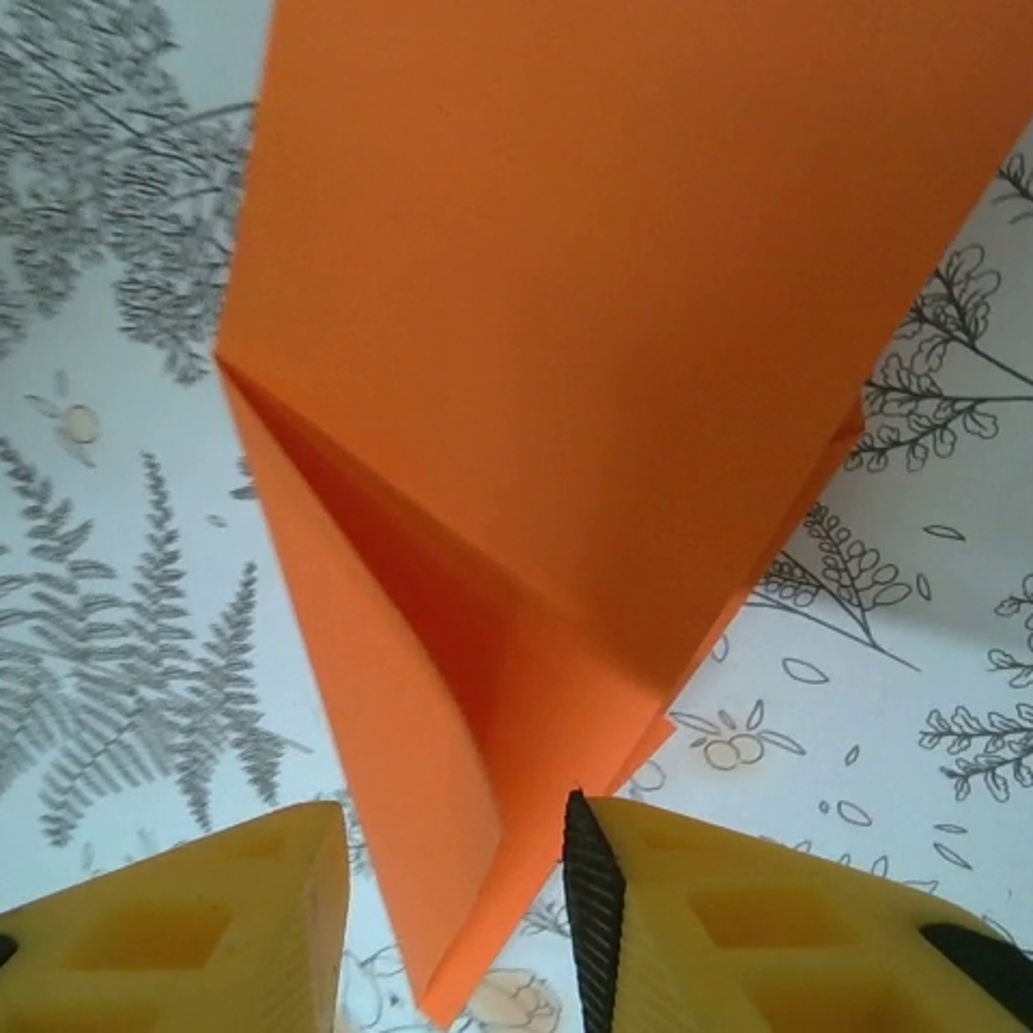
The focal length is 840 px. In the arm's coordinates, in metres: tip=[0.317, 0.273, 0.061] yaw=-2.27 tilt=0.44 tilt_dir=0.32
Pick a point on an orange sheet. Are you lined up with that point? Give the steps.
Orange sheet: at (582, 259)
Where the gripper would land: (550, 701)
Offset right in the image ≈ 0.003 m
Offset up in the image ≈ 0.064 m
Image right, in the arm's axes = (cos(yaw), sin(yaw)) = (cos(-2.27), sin(-2.27)) = (-0.644, -0.765)
Image up, in the arm's axes = (-sin(yaw), cos(yaw)) = (0.765, -0.644)
Move = offset right × image right + offset up × image up = 0.003 × (-0.644, -0.765) + 0.064 × (0.765, -0.644) = (0.047, -0.044) m
Target = tip + move = (0.317, 0.273) + (0.047, -0.044) = (0.364, 0.229) m
Length of the move = √(0.047² + (-0.044)²) = 0.064 m
Lined up (within 0.02 m)? 0.064 ≥ 0.02, so no
